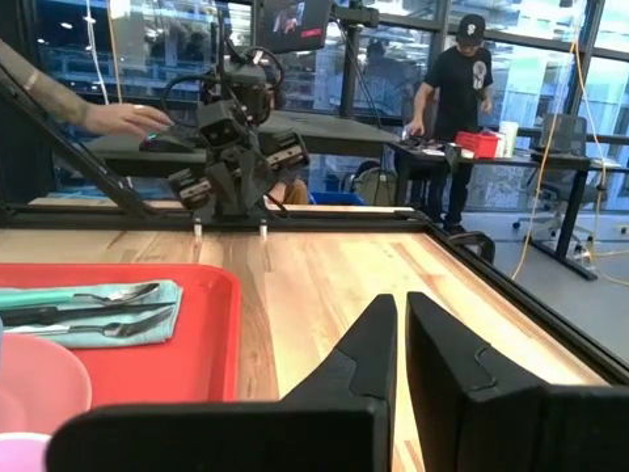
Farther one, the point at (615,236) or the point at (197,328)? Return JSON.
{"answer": "point at (615,236)"}

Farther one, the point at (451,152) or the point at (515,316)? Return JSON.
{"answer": "point at (451,152)"}

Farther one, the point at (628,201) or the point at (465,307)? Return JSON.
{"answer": "point at (628,201)"}

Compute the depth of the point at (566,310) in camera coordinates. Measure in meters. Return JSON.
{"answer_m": 2.41}

